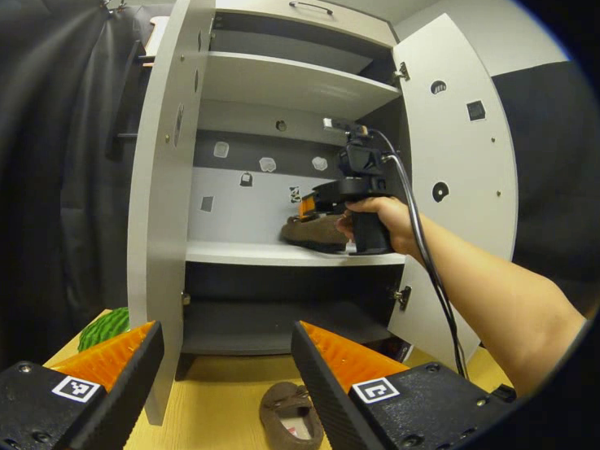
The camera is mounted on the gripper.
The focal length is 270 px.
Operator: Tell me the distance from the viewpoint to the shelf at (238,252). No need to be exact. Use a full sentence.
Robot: Seen from the camera, the shelf at (238,252) lies at a depth of 18 inches.
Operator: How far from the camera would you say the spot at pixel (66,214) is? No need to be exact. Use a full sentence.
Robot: Seen from the camera, the spot at pixel (66,214) lies at a depth of 19 inches.
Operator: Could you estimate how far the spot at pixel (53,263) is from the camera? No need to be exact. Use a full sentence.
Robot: The z-distance from the camera to the spot at pixel (53,263) is 17 inches.
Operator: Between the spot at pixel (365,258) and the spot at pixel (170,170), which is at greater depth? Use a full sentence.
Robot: Depth comparison of the spot at pixel (365,258) and the spot at pixel (170,170): the farther is the spot at pixel (365,258).
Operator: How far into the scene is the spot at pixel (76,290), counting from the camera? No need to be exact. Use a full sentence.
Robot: As far as I can tell, the spot at pixel (76,290) is 20 inches from the camera.
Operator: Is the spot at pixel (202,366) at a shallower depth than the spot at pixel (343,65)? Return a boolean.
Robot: true
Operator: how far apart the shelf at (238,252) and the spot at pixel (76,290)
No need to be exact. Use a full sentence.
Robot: The distance separating the shelf at (238,252) and the spot at pixel (76,290) is roughly 21 inches.
